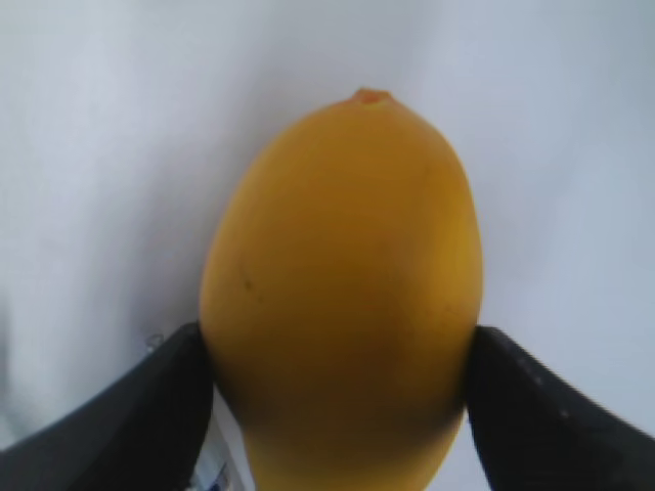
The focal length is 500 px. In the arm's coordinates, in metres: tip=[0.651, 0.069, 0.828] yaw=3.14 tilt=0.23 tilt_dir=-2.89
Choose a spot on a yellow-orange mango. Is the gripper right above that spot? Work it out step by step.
Yellow-orange mango: at (344, 285)
Going straight down, the gripper lands at: (336, 360)
Gap right in the image ≈ -0.004 m
Gap up in the image ≈ 0.029 m
Image right, in the arm's axes = (cos(yaw), sin(yaw)) = (cos(3.14), sin(3.14)) = (-1.000, 0.002)
Image up, in the arm's axes = (-sin(yaw), cos(yaw)) = (-0.002, -1.000)
Move = gap right × image right + gap up × image up = -0.004 × (-1.000, 0.002) + 0.029 × (-0.002, -1.000) = (0.004, -0.029) m
Goal = tip + move = (0.651, 0.069) + (0.004, -0.029) = (0.655, 0.040) m
Length of the move = √(0.004² + (-0.029)²) = 0.029 m
Lined up (within 0.02 m)? 0.029 ≥ 0.02, so no
